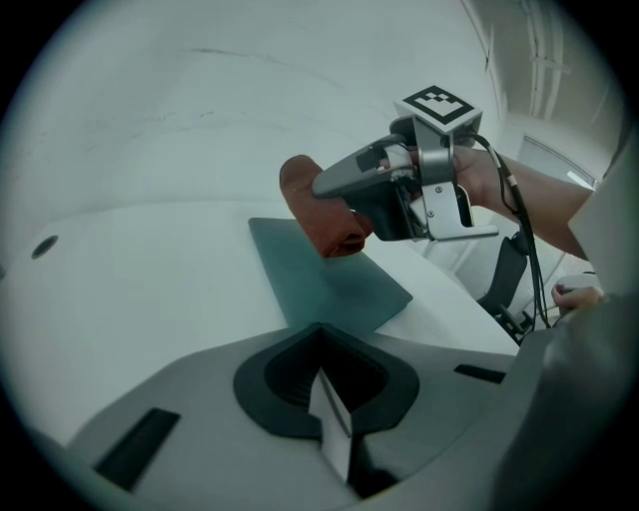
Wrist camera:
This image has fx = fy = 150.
> Give me the depth of the point at column 369, row 118. A rough figure will do.
That's 324 mm.
> Tell me the distance from the viewpoint to the point at column 225, row 268. A rough figure will do.
I'd say 151 mm.
> How far apart are the point at column 282, row 239 and the point at column 369, row 118 in real space, point to point? A rough figure will do.
Roughly 425 mm in a straight line.
> How far do you reckon the point at column 451, row 181 is from the point at column 230, row 235? A rough figure will do.
I get 266 mm.
> Distance of the point at column 336, row 119 relative to the point at column 370, row 324? A rough figure will do.
It comes to 436 mm.
> Report the depth value at the point at column 451, row 181. A rough figure will do.
I'd estimate 93 mm.
> Let me know the depth of the point at column 230, row 235. A rough figure will do.
That's 202 mm.
> Which has the larger depth value, the point at column 336, row 119 or the point at column 370, row 324?
My answer is the point at column 336, row 119.
